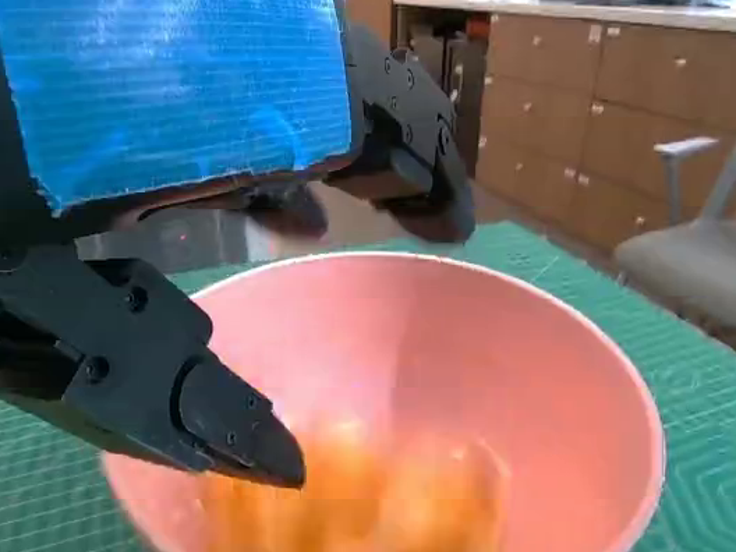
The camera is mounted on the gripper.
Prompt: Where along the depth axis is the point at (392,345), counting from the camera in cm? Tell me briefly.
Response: Roughly 29.4 centimetres from the viewpoint.

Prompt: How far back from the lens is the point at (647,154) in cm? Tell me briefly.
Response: 178.2 centimetres from the camera.

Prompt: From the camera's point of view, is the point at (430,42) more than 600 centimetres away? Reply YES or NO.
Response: NO

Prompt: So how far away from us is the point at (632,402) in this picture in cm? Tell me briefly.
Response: I'd estimate 20.8 centimetres.

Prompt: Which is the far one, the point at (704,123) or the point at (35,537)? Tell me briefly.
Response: The farther one is the point at (704,123).

